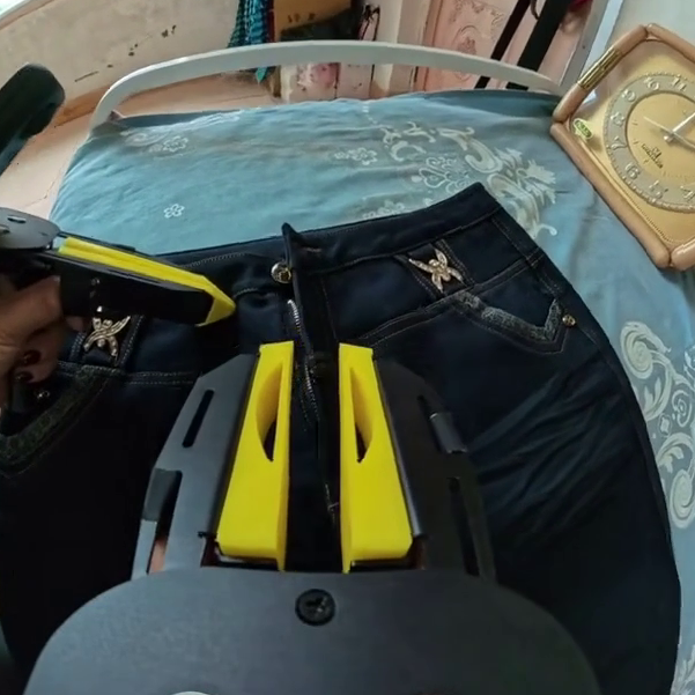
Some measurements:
Given the surface at x=263, y=273 and the surface at x=103, y=409, return the one closer to the camera. Answer in a sentence.
In the comparison between the surface at x=263, y=273 and the surface at x=103, y=409, the closer to the camera is the surface at x=103, y=409.
Given the surface at x=532, y=154 and the surface at x=239, y=206, return the one closer to the camera. Answer in a sentence.
In the comparison between the surface at x=532, y=154 and the surface at x=239, y=206, the closer to the camera is the surface at x=239, y=206.
Given the surface at x=534, y=588 and the surface at x=224, y=148, return the one closer to the camera. Answer in a sentence.
In the comparison between the surface at x=534, y=588 and the surface at x=224, y=148, the closer to the camera is the surface at x=534, y=588.
